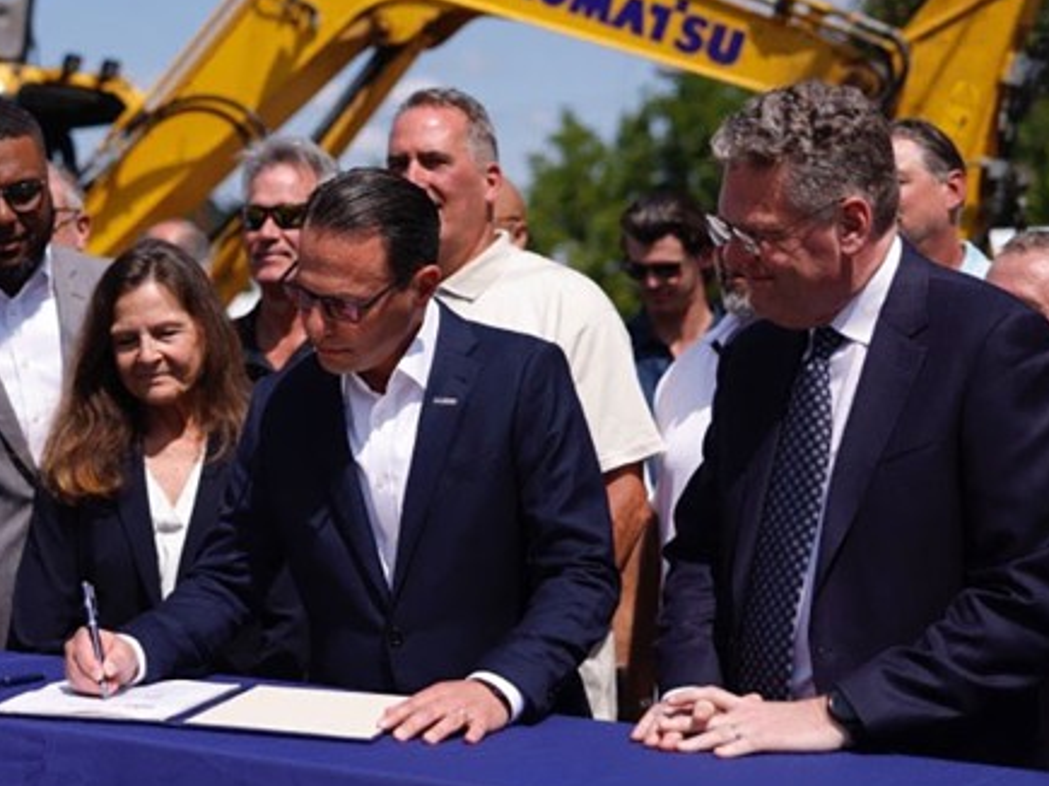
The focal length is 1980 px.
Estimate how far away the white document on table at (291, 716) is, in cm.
307.4
